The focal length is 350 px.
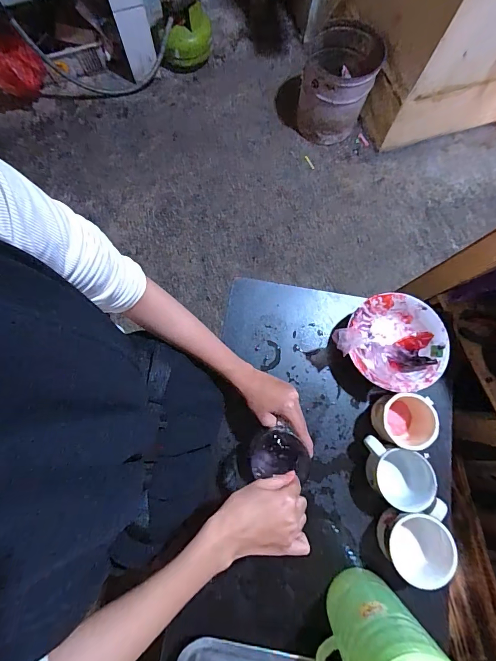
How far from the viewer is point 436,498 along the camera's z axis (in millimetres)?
560

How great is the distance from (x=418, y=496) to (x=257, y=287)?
406 mm

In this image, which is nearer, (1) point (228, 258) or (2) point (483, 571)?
(2) point (483, 571)

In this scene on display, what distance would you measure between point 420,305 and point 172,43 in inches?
66.03

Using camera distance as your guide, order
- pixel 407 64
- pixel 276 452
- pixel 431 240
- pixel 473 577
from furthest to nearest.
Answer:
pixel 431 240
pixel 407 64
pixel 473 577
pixel 276 452

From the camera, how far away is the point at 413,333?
0.62 meters

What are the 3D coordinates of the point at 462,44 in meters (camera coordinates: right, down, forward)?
(0.732, -0.985, 1.156)

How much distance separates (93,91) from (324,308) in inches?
67.18

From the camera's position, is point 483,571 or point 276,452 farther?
point 483,571

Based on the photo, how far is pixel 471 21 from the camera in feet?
3.57

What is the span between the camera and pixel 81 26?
53.99 inches

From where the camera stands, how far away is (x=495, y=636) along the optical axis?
66.8cm

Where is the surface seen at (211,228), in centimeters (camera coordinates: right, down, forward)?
(-15.8, -43.6, 144.3)

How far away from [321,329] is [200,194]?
3.453 feet

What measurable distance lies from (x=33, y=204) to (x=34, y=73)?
6.360 feet

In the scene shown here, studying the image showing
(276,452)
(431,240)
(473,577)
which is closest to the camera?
(276,452)

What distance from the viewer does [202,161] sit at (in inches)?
58.53

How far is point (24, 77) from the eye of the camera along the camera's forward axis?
151.5cm

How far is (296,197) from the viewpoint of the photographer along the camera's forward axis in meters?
1.46

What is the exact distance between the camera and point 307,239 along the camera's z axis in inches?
55.52

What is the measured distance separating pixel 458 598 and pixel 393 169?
4.761 ft

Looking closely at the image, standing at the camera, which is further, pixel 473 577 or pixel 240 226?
pixel 240 226

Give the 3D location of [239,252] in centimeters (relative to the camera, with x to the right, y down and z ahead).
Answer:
(-3.7, -32.7, 141.4)
